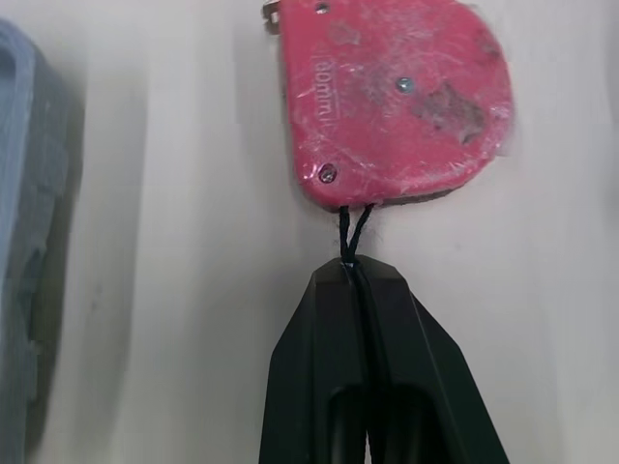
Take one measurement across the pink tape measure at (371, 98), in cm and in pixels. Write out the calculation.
Real size ≈ 5.9 cm
Opposite edges: (287, 106), (510, 86)
Size in the image = √((510 - 287)² + (106 - 86)²) = 224 px
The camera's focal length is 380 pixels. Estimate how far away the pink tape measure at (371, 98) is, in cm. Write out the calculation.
Distance = focal length · real size / size in the image = 380 · 5.9 / 224 = 10.0 cm
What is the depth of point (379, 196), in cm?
9.5
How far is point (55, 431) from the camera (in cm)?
9.5
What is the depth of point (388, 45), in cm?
9.8
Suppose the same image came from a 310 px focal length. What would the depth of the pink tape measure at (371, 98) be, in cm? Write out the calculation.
Distance = focal length · real size / size in the image = 310 · 5.9 / 224 = 8.2 cm
